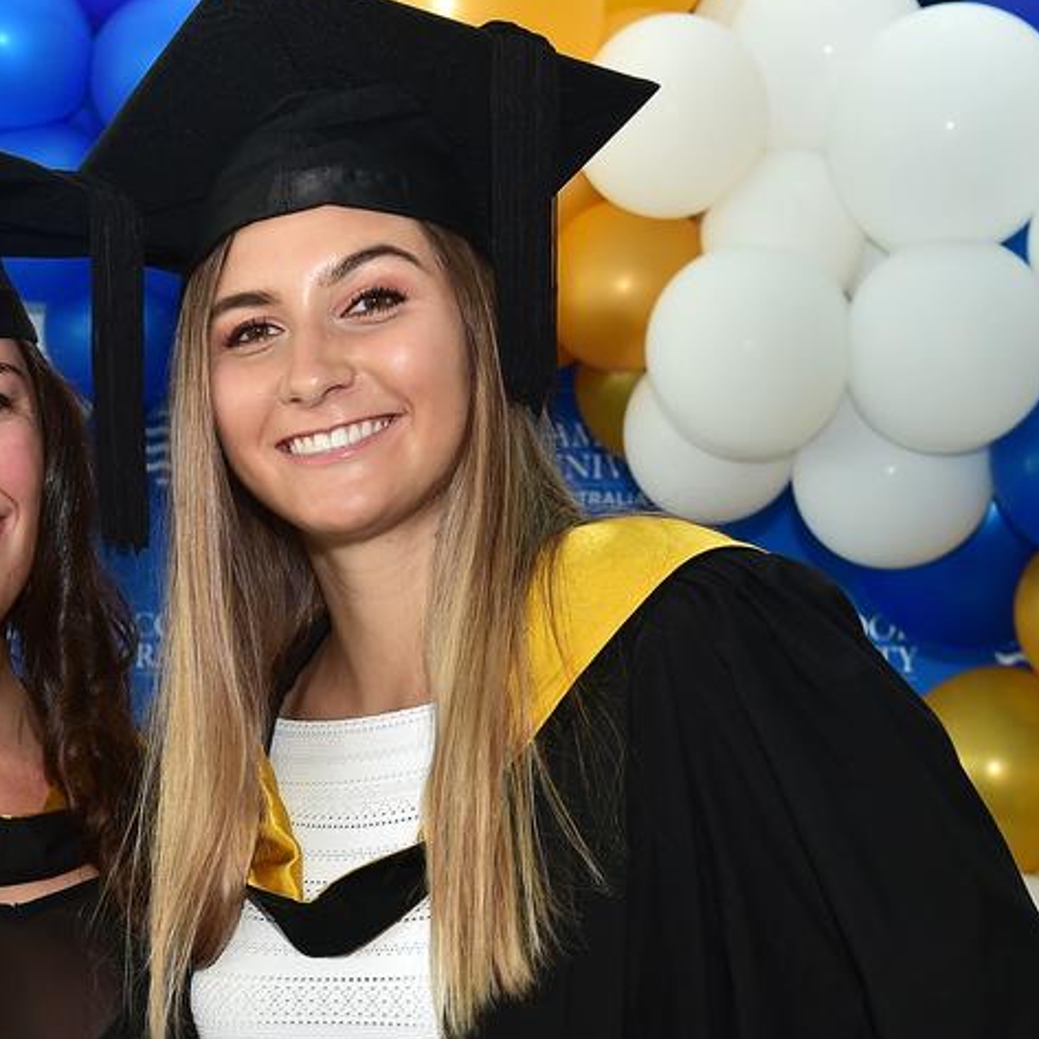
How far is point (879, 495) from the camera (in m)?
3.293
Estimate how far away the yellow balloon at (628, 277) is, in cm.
338.3
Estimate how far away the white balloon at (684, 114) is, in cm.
320.3
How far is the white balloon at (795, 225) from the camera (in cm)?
325.2
